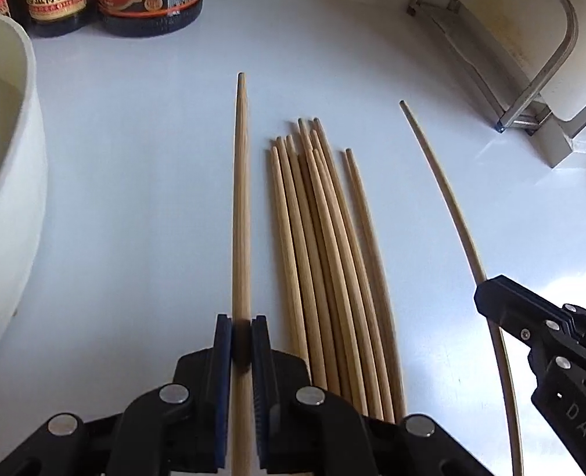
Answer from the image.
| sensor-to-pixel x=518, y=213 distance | 28.1 cm |
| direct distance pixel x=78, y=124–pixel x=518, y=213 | 36.9 cm |
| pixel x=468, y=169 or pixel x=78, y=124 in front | pixel x=78, y=124 |
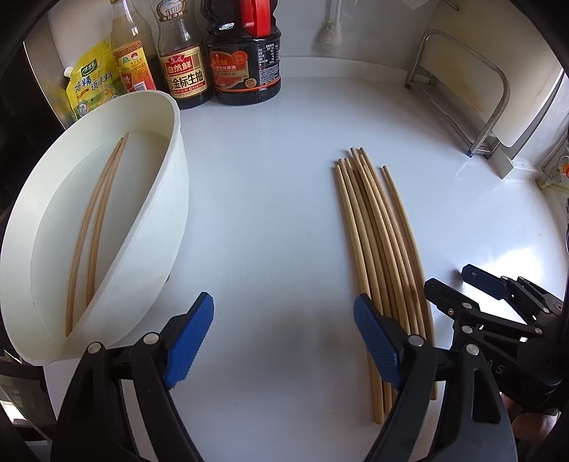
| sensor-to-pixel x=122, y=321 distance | 10.0 cm |
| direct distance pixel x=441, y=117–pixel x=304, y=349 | 44.6 cm |
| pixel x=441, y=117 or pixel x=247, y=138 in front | pixel x=247, y=138 |
